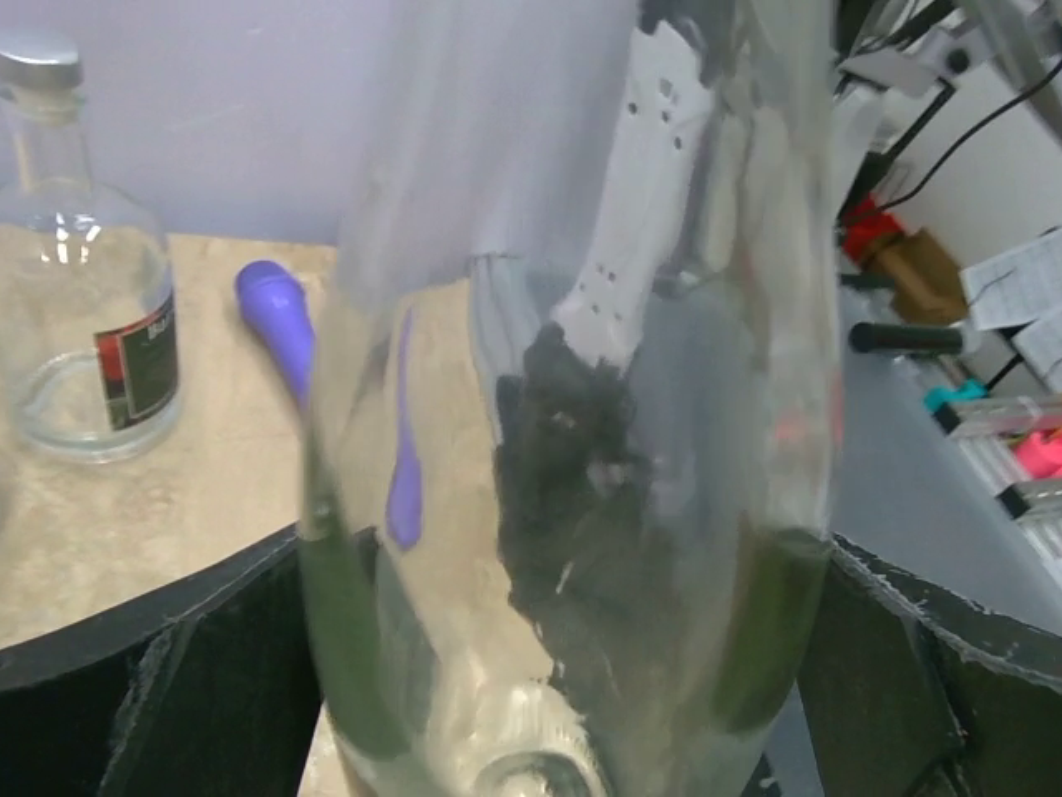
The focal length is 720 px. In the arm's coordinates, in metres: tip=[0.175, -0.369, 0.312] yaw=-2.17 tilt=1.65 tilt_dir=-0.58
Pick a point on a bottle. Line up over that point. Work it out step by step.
Bottle: at (63, 256)
Where the gripper would land: below the picture
Error right in the picture ~ -0.226 m
Error up in the picture ~ 0.219 m
Picture right, in the arm's axes = (cos(yaw), sin(yaw)) = (cos(-2.17), sin(-2.17)) = (-0.564, -0.826)
Picture up, in the arm's axes = (-sin(yaw), cos(yaw)) = (0.826, -0.564)
Move = error right * picture right + error up * picture up = -0.226 * (-0.564, -0.826) + 0.219 * (0.826, -0.564) = (0.308, 0.063) m
New position = tip + move = (0.175, -0.369) + (0.308, 0.063) = (0.483, -0.306) m
Length of the move = sqrt(0.308**2 + 0.063**2) = 0.314 m
Already lined up (within 0.02 m)? 0.314 >= 0.02, so no
